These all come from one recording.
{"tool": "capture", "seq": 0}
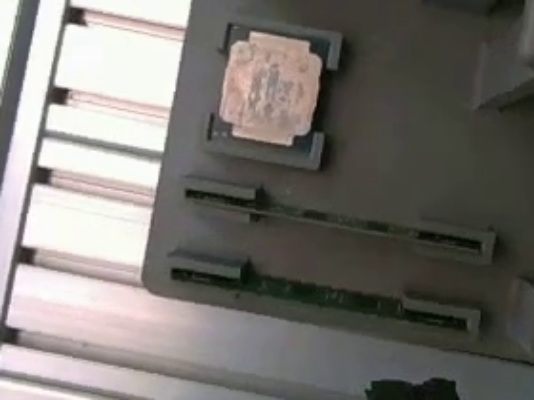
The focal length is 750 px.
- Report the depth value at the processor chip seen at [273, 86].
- 34.7 cm
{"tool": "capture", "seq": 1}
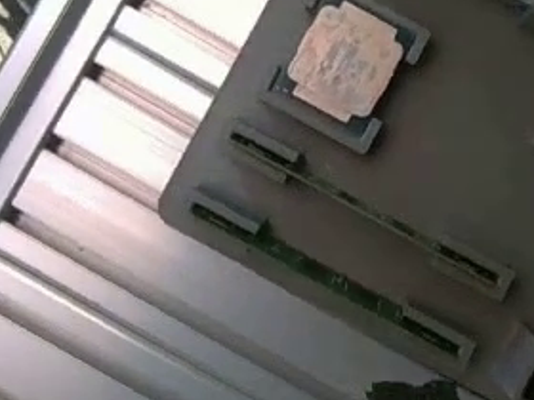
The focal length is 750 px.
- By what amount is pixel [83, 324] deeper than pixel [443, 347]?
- 5.0 cm
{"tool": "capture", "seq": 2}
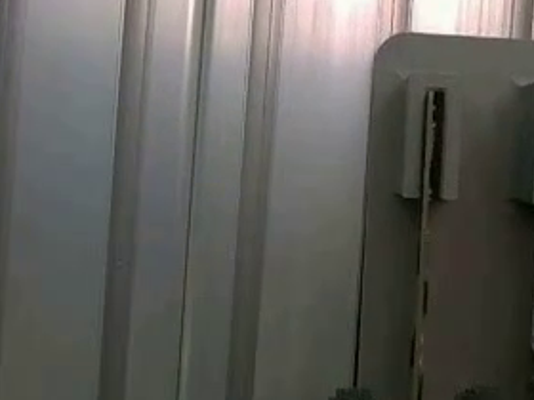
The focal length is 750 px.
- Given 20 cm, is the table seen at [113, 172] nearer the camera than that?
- no
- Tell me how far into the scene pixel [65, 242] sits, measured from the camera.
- 24.3 cm
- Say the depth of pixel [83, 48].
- 24.0 cm
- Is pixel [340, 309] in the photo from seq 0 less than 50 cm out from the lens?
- yes
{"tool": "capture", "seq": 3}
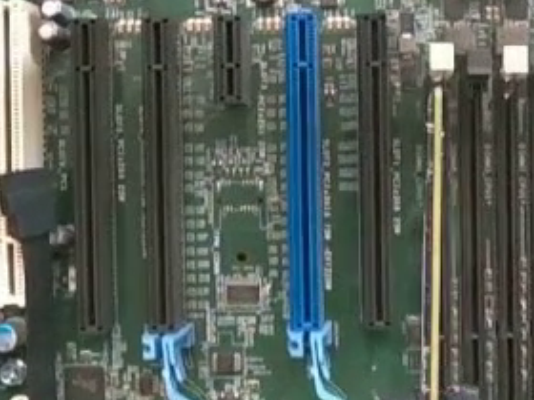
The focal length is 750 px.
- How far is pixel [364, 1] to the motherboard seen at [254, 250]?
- 8.1 cm
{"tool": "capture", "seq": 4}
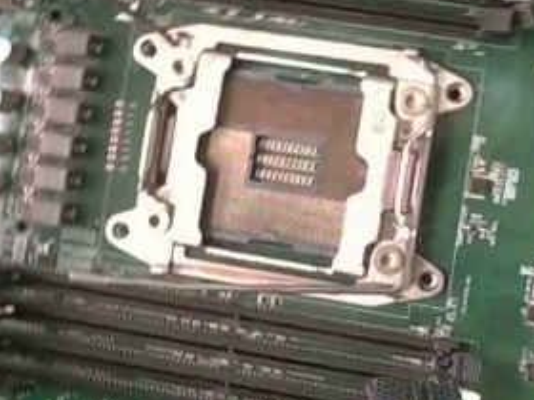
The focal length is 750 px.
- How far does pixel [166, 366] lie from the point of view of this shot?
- 23.4 cm
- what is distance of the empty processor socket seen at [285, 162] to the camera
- 22.6 cm
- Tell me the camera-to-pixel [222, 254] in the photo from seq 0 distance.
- 36.7 cm
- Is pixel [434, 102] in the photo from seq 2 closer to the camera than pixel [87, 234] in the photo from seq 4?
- yes
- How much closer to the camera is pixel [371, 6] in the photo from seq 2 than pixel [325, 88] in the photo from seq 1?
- 10.8 cm
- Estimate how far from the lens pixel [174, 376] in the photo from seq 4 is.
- 23.4 cm
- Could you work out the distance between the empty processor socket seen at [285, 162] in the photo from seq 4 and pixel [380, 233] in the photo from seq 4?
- 3.5 cm
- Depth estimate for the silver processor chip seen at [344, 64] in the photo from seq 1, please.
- 33.8 cm
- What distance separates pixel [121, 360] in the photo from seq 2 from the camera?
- 24.4 cm
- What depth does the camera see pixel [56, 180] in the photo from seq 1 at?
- 37.8 cm
